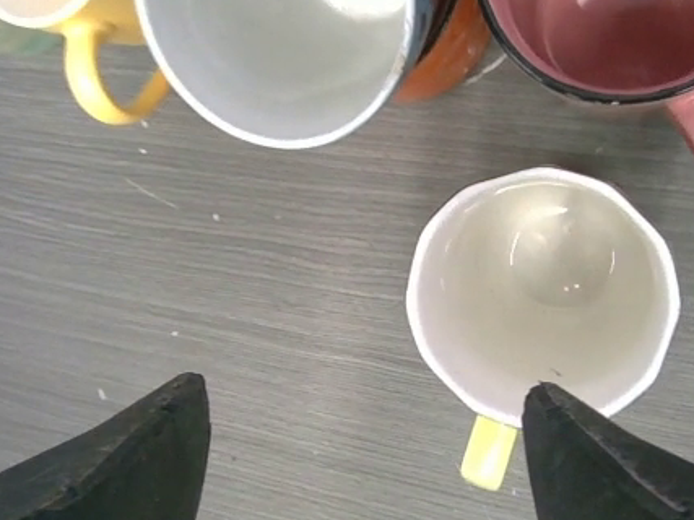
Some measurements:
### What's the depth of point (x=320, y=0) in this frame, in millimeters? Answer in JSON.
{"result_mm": 215}

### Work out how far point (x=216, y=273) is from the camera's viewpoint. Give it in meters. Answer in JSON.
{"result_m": 0.386}

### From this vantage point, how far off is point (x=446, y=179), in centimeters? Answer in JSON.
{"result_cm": 33.3}

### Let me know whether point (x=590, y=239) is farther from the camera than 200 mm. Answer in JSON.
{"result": true}

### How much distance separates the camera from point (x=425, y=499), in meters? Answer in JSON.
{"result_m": 0.359}

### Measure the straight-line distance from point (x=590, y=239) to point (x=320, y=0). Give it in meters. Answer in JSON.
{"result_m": 0.163}

